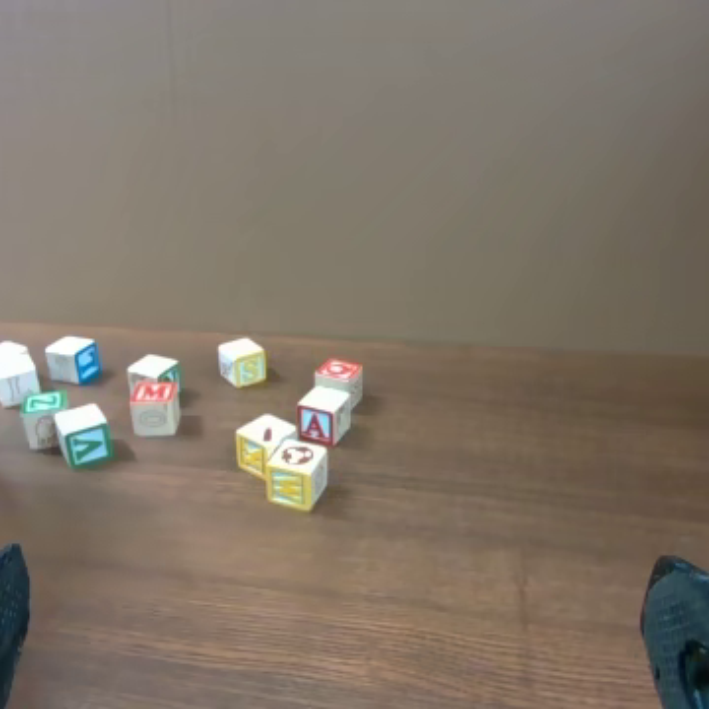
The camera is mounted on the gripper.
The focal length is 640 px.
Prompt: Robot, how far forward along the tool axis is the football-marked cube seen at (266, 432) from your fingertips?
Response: 11.7 inches

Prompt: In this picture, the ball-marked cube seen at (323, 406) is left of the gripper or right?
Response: left

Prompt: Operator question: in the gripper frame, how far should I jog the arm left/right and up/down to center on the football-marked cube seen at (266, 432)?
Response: 1.9 inches left, 6.1 inches down

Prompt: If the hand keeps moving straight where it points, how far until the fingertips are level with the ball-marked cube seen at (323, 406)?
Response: 13.0 inches

